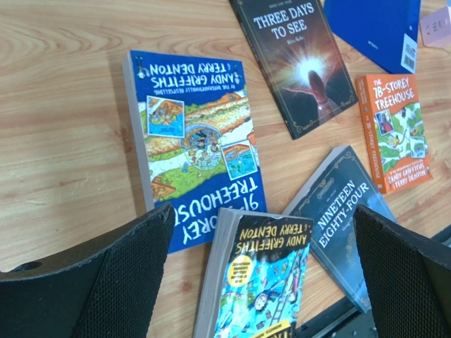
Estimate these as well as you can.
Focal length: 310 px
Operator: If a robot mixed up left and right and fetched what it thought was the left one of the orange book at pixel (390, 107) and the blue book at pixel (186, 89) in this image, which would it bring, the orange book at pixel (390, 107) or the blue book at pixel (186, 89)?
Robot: the orange book
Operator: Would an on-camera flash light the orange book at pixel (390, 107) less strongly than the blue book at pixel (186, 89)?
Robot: yes
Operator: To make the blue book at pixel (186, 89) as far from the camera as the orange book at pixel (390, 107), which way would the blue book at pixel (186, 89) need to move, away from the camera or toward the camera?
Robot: away from the camera
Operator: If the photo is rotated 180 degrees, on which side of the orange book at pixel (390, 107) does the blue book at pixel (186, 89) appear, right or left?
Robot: right
